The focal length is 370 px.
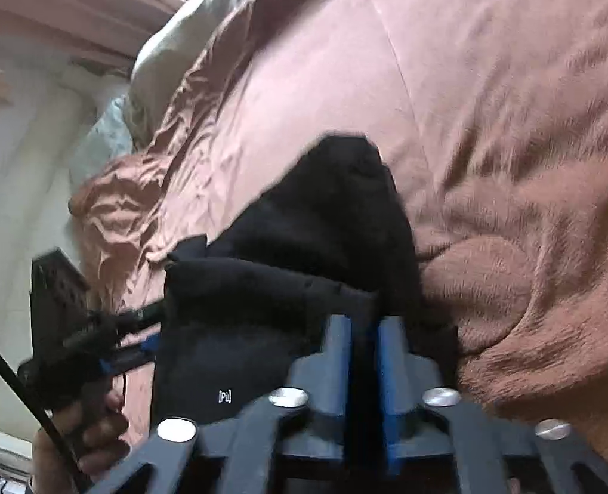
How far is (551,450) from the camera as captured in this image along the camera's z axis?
5.5 centimetres

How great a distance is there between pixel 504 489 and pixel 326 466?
1.44 inches

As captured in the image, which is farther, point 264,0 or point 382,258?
point 264,0

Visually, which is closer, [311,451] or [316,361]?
[311,451]

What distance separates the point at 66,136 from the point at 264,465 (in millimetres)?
1646

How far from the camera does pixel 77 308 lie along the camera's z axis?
0.837ft

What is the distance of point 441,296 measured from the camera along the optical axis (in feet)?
0.551

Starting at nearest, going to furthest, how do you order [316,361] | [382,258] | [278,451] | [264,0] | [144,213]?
[278,451] < [316,361] < [382,258] < [264,0] < [144,213]

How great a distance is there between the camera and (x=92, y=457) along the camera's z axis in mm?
172

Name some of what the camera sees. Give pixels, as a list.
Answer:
- blanket (606, 128)

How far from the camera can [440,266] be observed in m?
0.175

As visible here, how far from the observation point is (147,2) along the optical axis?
1188mm

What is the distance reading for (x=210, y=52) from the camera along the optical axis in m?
0.732

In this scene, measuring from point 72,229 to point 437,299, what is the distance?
53.22 inches

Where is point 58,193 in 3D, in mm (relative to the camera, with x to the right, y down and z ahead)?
(-941, -184, 1174)

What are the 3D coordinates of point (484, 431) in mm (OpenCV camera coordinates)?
(36, 39, 63)

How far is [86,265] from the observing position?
1.089m

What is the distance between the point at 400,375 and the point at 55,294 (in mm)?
263
